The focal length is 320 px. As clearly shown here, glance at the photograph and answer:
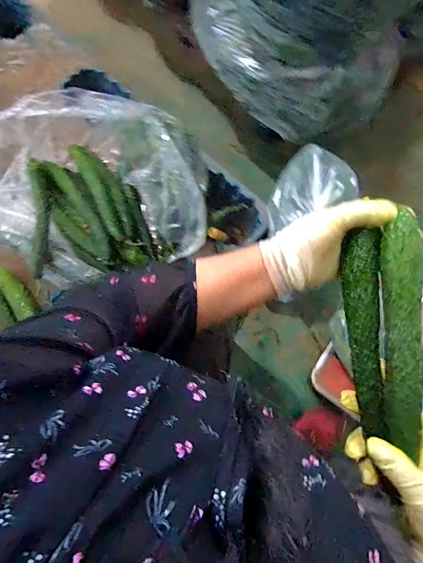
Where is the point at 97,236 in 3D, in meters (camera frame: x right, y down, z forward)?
(-0.264, -0.104, 0.734)

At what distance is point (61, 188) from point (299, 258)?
63.9 centimetres

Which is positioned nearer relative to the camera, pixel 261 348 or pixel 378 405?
pixel 378 405

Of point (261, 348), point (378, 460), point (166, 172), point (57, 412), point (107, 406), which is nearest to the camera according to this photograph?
point (57, 412)

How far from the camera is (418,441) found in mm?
304

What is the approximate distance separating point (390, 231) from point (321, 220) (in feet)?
0.216

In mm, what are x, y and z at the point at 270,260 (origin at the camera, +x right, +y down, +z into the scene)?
(62, -22, 331)

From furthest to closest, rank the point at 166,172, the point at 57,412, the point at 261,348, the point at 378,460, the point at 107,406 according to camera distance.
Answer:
the point at 261,348 → the point at 166,172 → the point at 378,460 → the point at 107,406 → the point at 57,412

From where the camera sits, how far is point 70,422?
18.4cm

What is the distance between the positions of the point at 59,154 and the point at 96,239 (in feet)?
0.927

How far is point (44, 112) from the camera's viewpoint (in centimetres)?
65.3

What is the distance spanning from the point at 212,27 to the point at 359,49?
33.3 centimetres

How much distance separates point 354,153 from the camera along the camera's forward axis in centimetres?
89.7

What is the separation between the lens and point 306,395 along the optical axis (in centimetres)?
81.4

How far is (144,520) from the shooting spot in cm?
17.2

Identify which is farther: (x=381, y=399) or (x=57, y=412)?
(x=381, y=399)

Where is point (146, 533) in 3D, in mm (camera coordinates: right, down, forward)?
(-35, 135, 169)

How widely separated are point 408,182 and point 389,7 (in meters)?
0.537

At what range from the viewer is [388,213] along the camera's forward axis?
12.28 inches

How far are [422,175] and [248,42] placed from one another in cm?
68.9

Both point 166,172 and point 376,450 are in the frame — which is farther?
point 166,172

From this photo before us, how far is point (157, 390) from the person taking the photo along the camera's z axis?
0.754 feet

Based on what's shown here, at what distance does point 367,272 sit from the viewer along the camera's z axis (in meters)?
0.328
